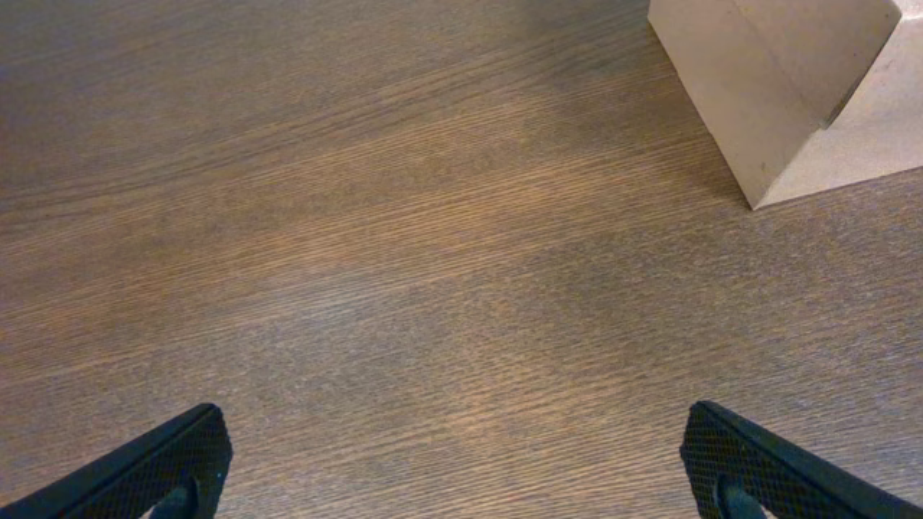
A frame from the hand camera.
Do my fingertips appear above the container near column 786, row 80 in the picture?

No.

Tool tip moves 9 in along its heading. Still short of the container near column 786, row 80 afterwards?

No.

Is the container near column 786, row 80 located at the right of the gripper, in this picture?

Yes.

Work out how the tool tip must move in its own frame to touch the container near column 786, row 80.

Right by 4.5 in, up by 2.3 in and forward by 4.1 in.

